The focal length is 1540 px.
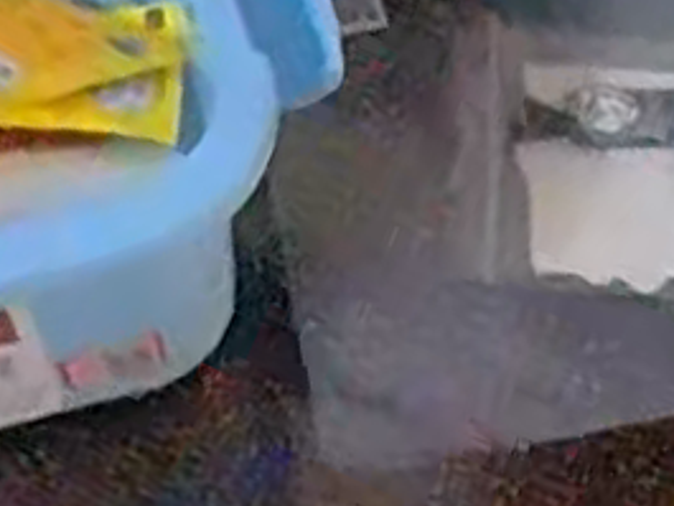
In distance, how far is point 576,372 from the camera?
41.1cm

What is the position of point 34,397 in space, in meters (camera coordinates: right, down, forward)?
(-0.073, 0.035, 0.379)

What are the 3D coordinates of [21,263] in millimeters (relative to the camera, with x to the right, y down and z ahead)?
(-67, 2, 332)

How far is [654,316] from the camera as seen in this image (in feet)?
1.363

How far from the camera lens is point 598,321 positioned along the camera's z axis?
41.5cm

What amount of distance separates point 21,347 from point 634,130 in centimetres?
19.0

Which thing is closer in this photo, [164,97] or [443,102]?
[164,97]

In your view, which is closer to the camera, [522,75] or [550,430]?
[550,430]

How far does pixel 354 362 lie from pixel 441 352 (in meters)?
0.023

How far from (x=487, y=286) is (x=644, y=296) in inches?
1.68

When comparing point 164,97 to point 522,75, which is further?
point 522,75

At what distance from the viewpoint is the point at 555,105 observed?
447 millimetres

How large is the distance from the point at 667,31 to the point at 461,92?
72 mm

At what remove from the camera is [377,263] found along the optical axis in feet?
1.373

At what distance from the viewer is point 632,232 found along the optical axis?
0.426m

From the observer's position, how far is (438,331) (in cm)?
41.6

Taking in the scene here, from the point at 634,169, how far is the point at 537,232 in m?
0.037

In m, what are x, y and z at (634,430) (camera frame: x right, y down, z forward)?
(0.078, 0.047, 0.408)

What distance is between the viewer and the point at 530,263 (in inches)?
16.60

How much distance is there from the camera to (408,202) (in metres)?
0.426
